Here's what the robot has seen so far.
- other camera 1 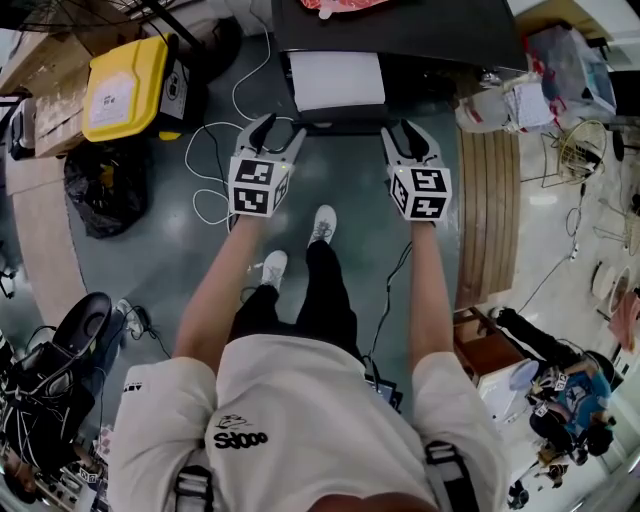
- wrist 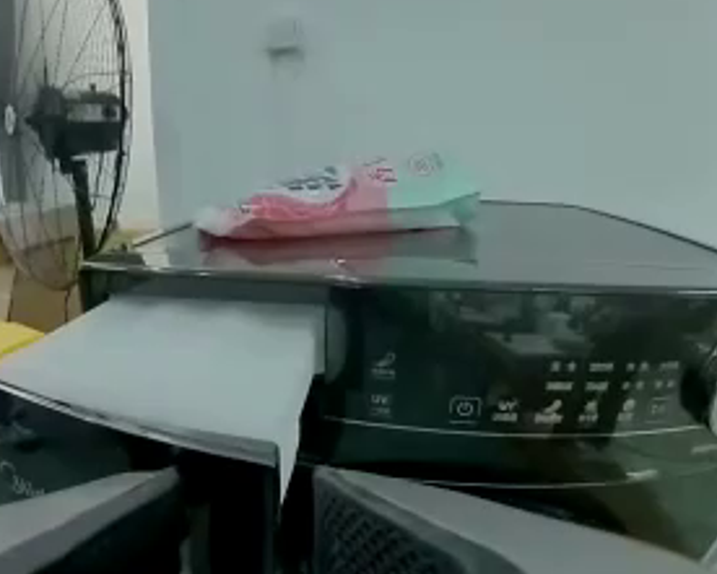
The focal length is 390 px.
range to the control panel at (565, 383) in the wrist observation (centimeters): 24
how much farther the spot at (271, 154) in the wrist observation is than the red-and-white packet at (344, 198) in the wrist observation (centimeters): 61
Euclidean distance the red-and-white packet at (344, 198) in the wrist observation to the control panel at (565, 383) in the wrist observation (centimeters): 23
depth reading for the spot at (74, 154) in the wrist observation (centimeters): 72
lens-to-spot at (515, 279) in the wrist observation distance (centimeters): 23
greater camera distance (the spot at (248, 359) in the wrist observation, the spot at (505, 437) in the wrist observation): spot at (505, 437) in the wrist observation
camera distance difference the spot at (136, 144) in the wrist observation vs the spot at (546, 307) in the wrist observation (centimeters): 85
